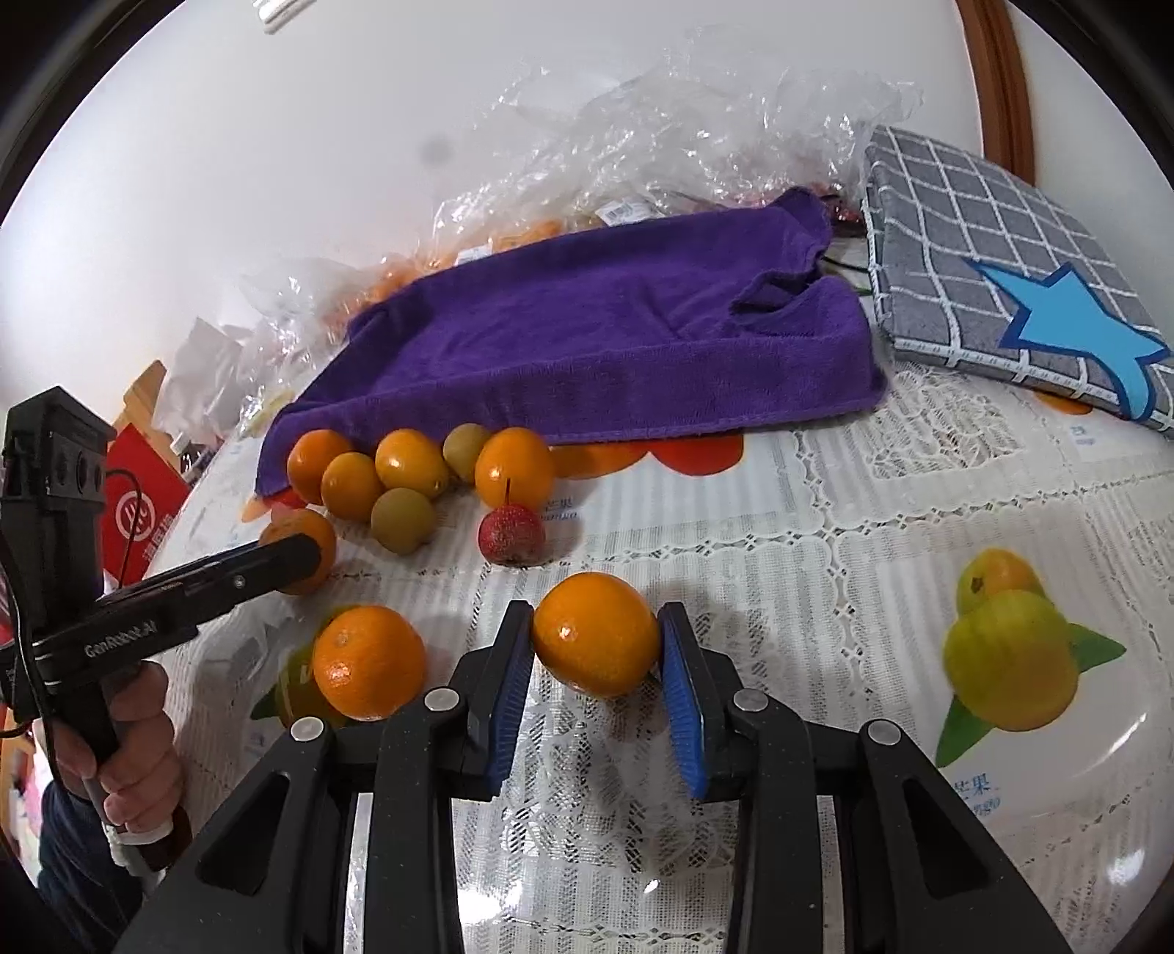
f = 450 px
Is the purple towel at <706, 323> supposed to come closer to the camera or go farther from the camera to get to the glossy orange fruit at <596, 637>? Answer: closer
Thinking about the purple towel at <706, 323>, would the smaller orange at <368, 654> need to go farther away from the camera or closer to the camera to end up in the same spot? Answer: farther
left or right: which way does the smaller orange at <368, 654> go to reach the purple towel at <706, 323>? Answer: right
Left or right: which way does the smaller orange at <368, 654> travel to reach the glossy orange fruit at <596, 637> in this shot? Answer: right
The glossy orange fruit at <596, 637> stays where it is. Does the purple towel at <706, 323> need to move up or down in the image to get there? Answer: down
